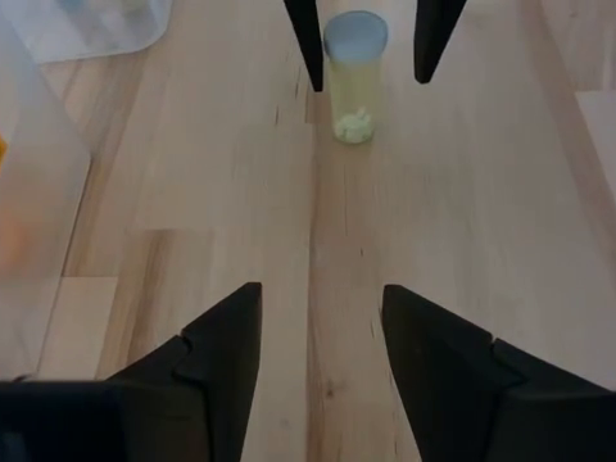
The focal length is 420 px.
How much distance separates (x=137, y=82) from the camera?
10.52 inches

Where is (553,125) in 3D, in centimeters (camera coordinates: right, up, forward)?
(13.1, 5.6, 22.6)

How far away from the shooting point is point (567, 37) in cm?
25.2

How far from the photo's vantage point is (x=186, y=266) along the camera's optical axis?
206 millimetres

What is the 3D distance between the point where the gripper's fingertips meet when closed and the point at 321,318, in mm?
82

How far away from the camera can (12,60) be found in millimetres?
194

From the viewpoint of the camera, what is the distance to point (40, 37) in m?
0.297

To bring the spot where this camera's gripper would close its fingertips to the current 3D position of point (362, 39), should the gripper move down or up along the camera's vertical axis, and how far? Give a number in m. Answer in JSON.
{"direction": "up", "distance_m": 0.102}

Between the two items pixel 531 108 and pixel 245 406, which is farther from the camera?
pixel 531 108

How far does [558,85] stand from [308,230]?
0.540 feet

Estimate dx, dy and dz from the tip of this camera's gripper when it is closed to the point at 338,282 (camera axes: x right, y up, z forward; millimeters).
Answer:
(8, -4, 86)

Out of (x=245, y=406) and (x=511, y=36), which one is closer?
(x=245, y=406)

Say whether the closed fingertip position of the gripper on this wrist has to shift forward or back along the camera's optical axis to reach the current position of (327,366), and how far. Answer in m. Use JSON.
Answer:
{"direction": "forward", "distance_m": 0.070}

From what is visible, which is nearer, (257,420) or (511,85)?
(257,420)

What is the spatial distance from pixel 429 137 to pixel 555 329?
0.112 meters

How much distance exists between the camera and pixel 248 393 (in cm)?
8.8

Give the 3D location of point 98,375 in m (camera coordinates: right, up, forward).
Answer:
(-0.096, -0.066, 0.184)

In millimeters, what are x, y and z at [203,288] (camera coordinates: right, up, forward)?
(-51, -28, 200)

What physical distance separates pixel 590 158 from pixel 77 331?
10.59 inches

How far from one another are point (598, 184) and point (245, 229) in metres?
0.176

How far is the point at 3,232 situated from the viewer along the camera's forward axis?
0.586 ft

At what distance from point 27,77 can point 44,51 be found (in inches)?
4.75

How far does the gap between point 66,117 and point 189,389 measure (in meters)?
0.224

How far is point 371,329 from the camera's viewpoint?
18.5 cm

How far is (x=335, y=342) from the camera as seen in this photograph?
18.4 centimetres

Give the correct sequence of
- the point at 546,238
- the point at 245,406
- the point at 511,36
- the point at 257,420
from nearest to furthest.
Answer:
the point at 245,406 < the point at 257,420 < the point at 546,238 < the point at 511,36

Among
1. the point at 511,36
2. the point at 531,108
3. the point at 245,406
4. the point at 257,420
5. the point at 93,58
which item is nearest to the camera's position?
the point at 245,406
